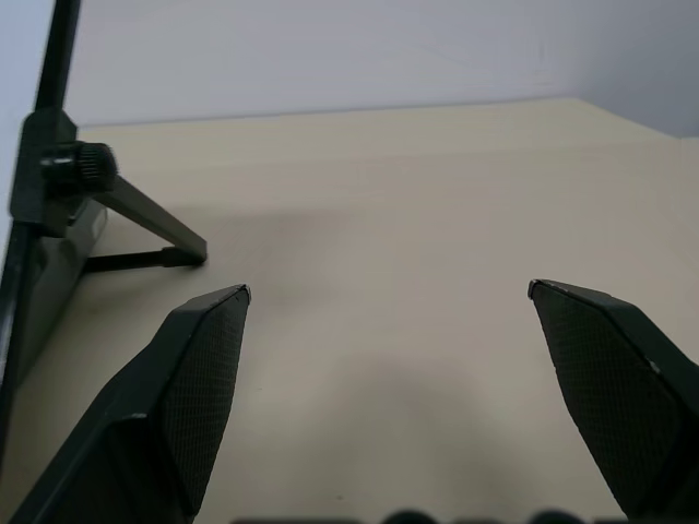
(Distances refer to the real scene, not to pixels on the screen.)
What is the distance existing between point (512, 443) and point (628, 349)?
0.239ft

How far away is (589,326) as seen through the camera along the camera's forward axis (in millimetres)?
79

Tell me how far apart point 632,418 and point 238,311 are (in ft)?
0.25

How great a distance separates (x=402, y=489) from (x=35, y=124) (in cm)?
14.4

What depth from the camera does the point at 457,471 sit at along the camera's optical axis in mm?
126

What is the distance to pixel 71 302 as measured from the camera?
210mm

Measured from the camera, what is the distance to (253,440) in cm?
13.5

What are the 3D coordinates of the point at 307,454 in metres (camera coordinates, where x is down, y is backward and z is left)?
(0.059, -0.132, 0.011)

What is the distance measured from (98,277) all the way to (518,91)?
47.9 cm

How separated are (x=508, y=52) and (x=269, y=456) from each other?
50.0 cm

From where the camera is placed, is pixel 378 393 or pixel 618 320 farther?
pixel 378 393

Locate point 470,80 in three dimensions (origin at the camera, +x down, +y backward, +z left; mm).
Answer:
(-208, -489, -144)

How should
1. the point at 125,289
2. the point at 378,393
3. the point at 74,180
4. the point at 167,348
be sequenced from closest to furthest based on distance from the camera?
the point at 167,348, the point at 74,180, the point at 378,393, the point at 125,289

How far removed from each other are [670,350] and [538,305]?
0.115ft

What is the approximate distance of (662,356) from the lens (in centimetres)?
6.6

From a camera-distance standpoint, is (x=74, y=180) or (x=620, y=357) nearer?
(x=620, y=357)

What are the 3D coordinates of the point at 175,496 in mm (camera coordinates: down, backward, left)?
(36, -66, 26)

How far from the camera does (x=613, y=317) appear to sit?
7.4 centimetres

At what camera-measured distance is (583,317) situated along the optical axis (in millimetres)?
81

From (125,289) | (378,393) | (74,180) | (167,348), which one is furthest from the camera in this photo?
(125,289)

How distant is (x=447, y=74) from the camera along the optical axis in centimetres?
48.4

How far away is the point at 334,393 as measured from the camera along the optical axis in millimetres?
154
